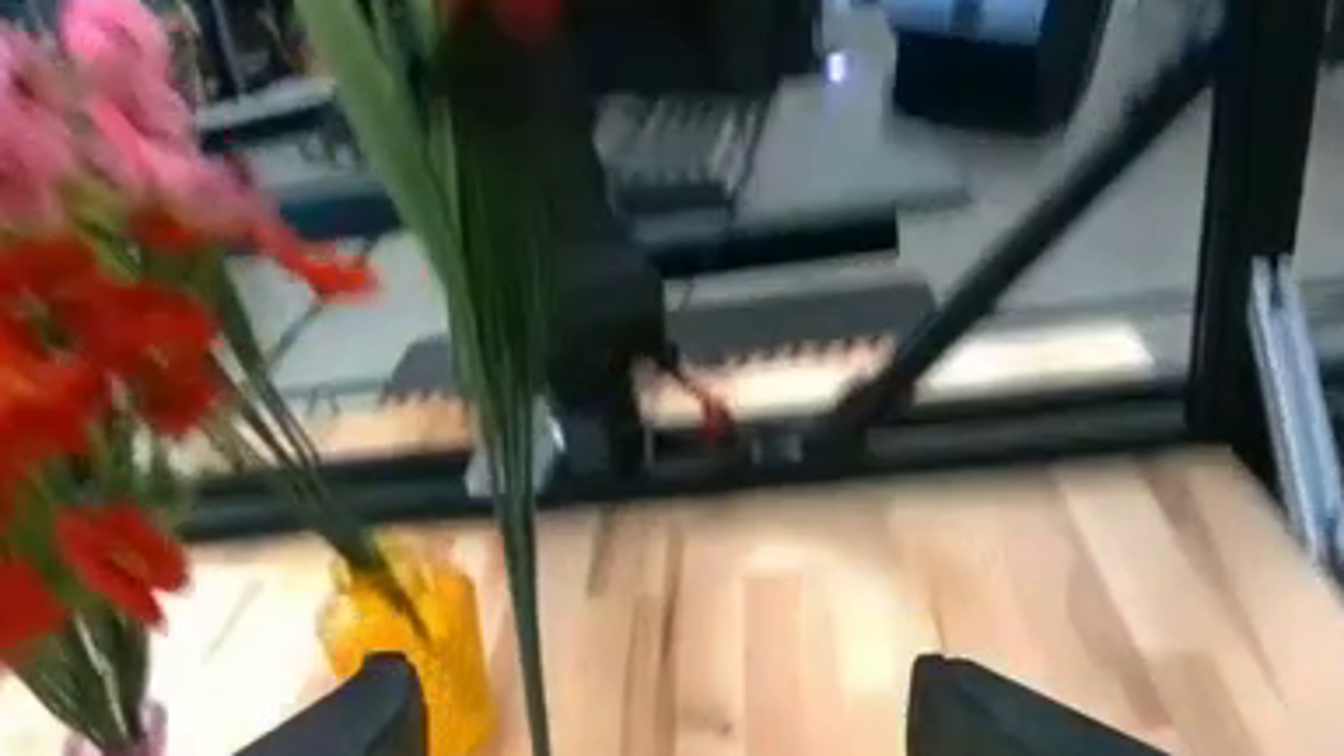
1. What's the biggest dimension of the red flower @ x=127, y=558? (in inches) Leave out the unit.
1.2
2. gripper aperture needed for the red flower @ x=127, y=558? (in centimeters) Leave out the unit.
2.1
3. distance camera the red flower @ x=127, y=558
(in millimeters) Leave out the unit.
283
